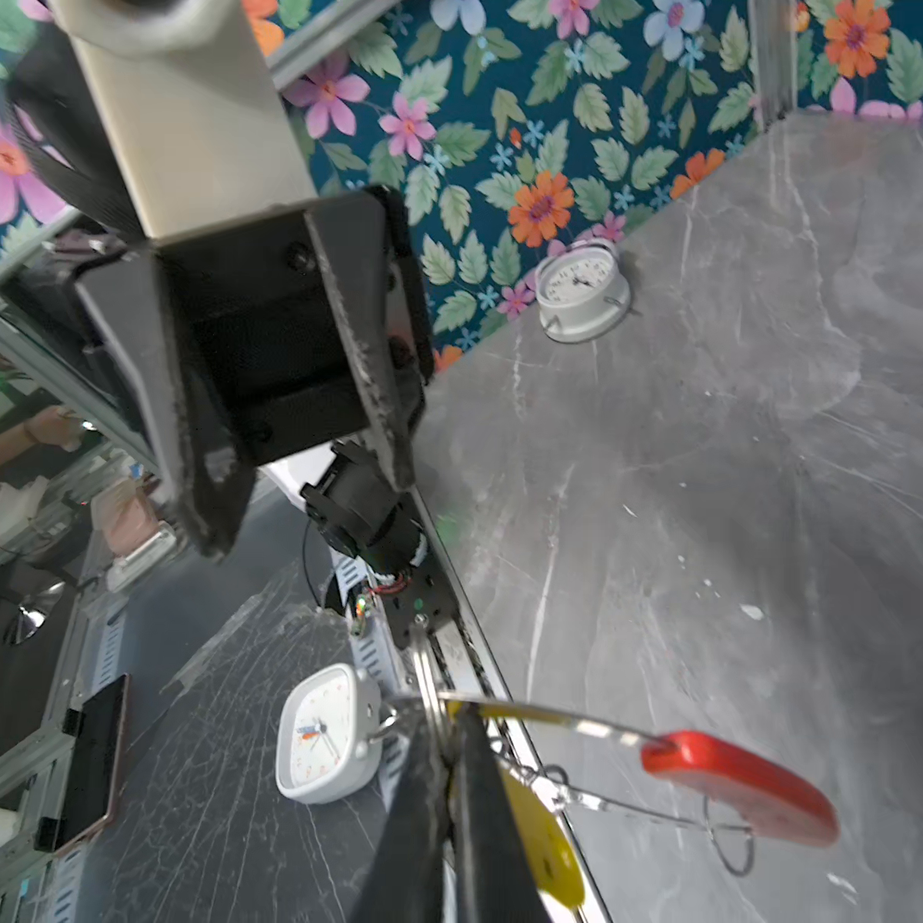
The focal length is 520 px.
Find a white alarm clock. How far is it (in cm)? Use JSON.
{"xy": [582, 290], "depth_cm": 63.4}
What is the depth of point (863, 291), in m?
0.504
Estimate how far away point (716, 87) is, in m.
0.755
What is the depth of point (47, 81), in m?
0.171
